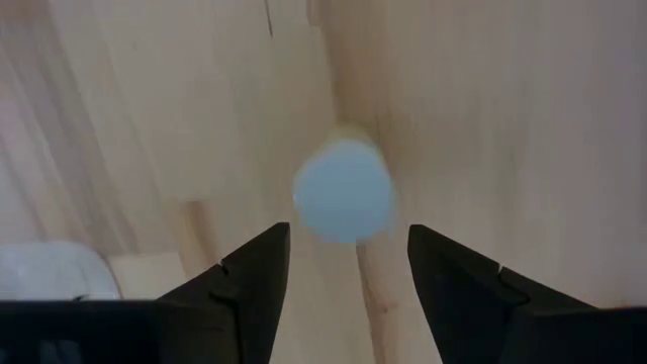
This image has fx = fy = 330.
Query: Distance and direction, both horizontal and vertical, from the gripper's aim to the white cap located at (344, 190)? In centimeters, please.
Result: left by 0.5, up by 2.1
